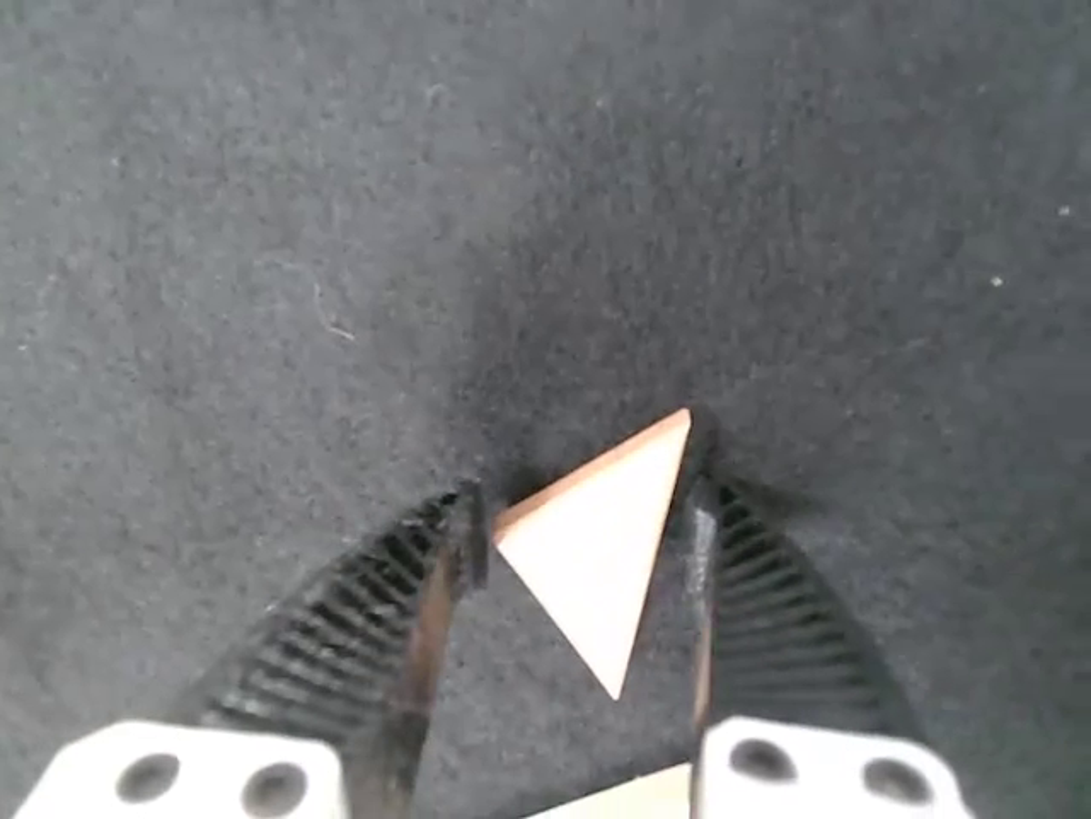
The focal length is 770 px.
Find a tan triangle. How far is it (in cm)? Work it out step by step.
Position in the image: (582, 538)
Endpoints: (502, 515), (655, 555)
Size in pixels = √((655 − 502)² + (555 − 515)²) = 158 px
Actual size ≈ 2.5 cm
Depth = focal length × actual size ÷ size in pixels = 770 × 2.5 ÷ 158 = 12.2 cm
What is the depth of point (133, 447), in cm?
13.3
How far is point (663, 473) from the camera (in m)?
0.114
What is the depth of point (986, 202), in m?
0.100
